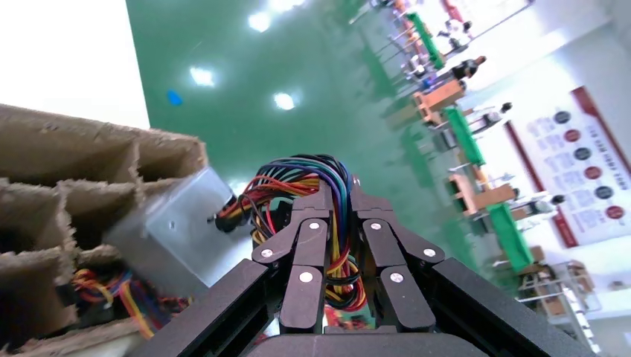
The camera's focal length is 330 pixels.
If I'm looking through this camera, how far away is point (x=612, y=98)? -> 180.7 in
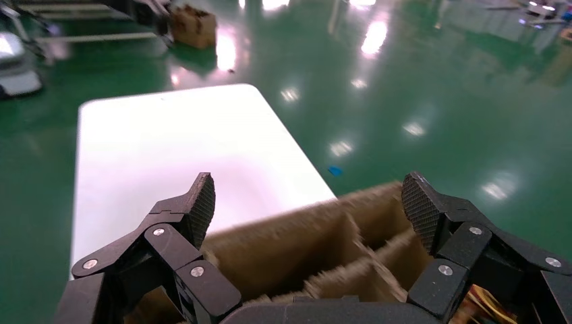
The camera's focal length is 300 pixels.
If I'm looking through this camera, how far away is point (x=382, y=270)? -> 13.4 in
